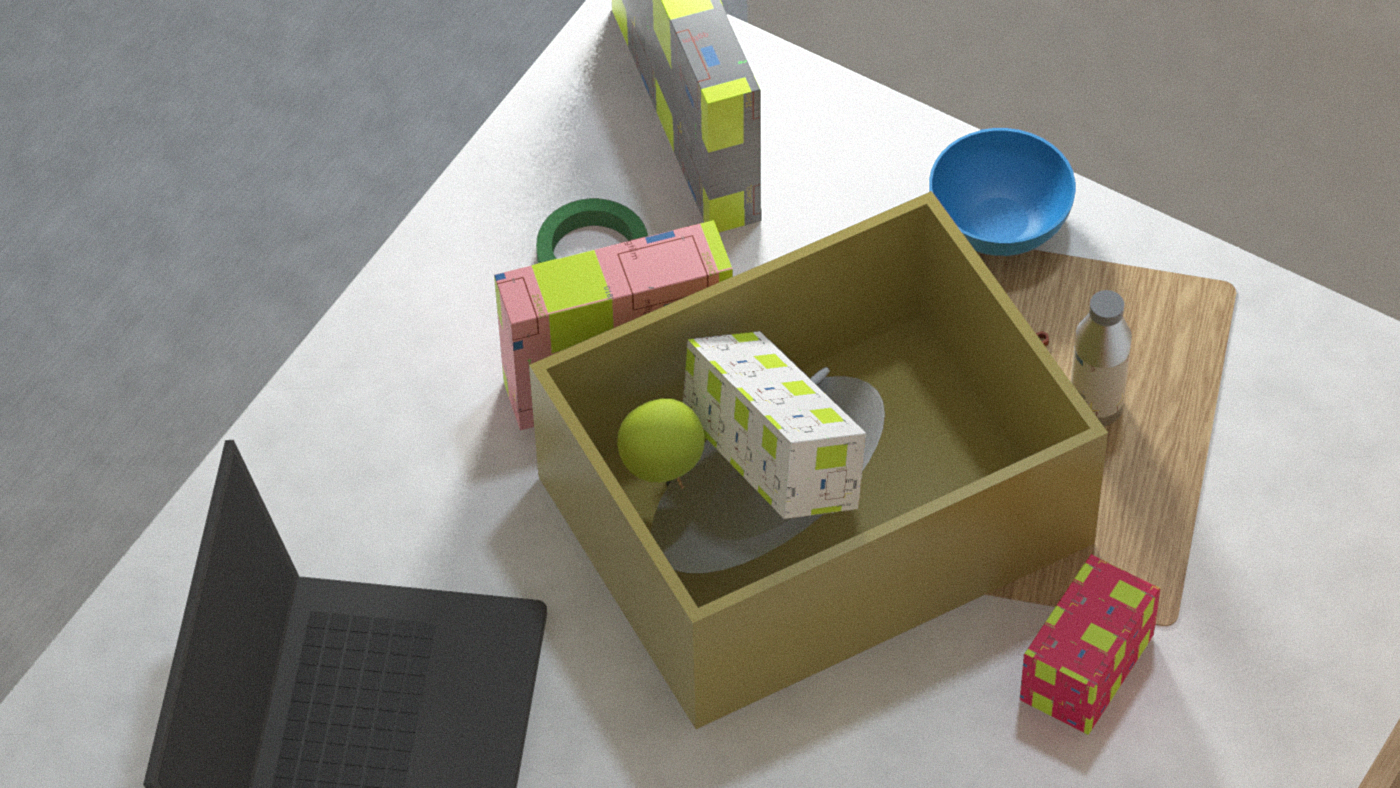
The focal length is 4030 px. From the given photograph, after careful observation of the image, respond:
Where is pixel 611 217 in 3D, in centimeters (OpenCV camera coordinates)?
(-8.3, -16.5, 376.8)

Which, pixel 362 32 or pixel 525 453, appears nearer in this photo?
pixel 525 453

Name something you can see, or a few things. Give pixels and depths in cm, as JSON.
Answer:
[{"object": "bottle", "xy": [1102, 356], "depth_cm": 355.2}]

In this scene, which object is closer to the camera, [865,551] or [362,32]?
[865,551]

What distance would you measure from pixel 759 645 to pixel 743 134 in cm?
52.3

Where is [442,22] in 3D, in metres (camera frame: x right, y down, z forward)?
(-0.330, -0.477, 5.174)

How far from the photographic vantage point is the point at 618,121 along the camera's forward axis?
3859 mm

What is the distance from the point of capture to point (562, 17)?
16.982 ft

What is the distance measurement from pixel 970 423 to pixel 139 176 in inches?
67.27

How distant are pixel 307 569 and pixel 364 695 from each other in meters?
0.151

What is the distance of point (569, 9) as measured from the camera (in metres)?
5.184

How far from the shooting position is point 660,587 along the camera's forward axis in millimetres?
3372

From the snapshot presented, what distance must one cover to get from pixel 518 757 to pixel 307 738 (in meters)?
0.182

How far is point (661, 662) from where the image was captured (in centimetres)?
347.4

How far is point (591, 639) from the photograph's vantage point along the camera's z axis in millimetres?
3517

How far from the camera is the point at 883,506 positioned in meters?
3.588

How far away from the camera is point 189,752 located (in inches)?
128.84
